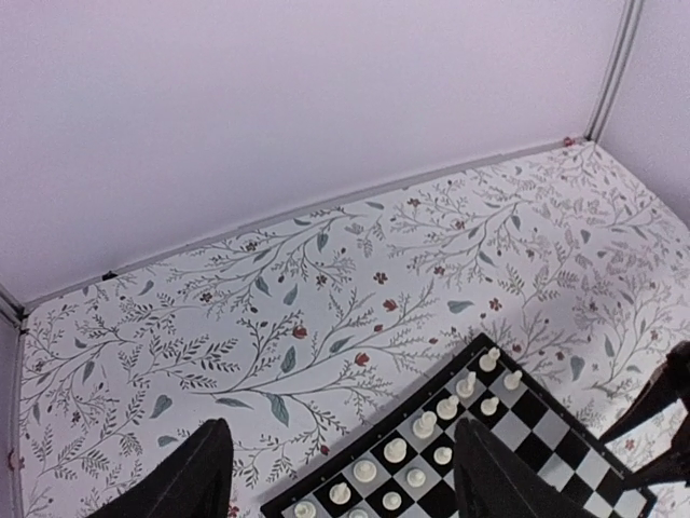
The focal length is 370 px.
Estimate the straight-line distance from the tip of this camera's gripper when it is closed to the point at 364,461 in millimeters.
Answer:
229

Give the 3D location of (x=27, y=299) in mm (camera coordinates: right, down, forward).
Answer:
(-495, 72, 430)

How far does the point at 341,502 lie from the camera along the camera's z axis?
0.261 m

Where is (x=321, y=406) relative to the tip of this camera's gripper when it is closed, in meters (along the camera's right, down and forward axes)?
(-0.020, 0.097, 0.246)

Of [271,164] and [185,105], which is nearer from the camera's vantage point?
[185,105]

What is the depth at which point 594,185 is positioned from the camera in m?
0.557

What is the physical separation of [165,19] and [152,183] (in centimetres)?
20.2

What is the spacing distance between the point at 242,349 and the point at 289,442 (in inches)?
4.60

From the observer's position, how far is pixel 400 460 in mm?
282

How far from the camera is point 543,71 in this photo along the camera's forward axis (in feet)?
1.713

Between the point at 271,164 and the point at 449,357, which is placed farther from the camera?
the point at 271,164

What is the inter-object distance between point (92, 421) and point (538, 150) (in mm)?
823

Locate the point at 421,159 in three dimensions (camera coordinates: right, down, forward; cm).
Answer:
(12.6, -15.1, 56.4)

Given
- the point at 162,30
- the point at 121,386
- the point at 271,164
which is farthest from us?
the point at 271,164

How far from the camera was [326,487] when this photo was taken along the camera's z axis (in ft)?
0.897

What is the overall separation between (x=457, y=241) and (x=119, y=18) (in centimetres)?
47.9

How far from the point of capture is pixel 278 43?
1.169 ft

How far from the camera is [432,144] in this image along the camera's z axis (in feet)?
1.811

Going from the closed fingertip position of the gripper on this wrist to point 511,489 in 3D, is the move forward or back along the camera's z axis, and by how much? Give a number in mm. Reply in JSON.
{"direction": "back", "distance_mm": 33}

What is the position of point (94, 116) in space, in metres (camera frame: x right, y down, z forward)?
(-0.271, -0.151, 0.321)

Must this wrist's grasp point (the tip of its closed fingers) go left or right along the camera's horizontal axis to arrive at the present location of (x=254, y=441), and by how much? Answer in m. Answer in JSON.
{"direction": "left", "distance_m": 0.084}

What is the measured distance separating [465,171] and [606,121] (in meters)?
0.437

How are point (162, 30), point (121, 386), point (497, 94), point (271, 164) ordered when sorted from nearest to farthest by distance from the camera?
point (162, 30), point (121, 386), point (271, 164), point (497, 94)

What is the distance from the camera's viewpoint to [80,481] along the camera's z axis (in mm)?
270

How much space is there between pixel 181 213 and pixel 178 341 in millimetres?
174

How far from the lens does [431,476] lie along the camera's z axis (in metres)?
0.275
